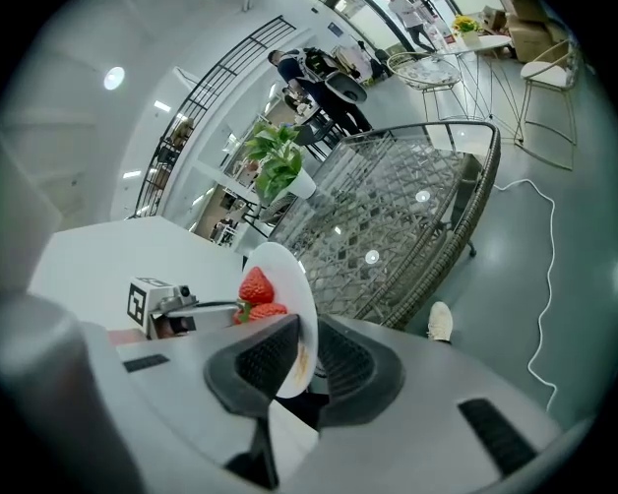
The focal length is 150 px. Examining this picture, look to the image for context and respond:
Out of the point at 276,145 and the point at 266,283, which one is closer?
the point at 266,283

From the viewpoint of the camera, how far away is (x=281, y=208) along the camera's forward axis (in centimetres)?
103.8

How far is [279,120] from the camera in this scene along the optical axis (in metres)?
3.476

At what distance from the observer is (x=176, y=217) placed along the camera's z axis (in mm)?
3540

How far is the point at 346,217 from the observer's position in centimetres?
37.6

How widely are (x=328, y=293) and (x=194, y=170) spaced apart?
4.890 metres

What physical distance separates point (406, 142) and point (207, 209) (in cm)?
530.7

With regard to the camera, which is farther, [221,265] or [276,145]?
[221,265]

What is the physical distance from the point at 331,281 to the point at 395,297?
0.467 feet

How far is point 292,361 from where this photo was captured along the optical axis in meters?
0.097

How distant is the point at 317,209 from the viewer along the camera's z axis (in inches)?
19.88

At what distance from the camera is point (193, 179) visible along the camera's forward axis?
10.970 ft

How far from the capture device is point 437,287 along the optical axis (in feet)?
0.566

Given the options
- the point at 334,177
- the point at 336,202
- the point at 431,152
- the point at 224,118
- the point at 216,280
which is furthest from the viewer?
the point at 224,118

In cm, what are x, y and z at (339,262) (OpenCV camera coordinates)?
(6.9, 3.4, 32.6)

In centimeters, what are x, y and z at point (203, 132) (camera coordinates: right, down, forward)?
(-275.7, -297.9, 278.3)

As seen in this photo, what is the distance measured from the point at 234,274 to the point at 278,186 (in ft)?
7.821

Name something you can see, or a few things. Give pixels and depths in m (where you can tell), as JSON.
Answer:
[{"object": "table", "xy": [407, 222], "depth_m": 0.240}, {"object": "strawberries", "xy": [254, 291], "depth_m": 0.131}, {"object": "plate", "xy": [289, 301], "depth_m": 0.117}, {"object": "shoe", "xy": [439, 318]}]
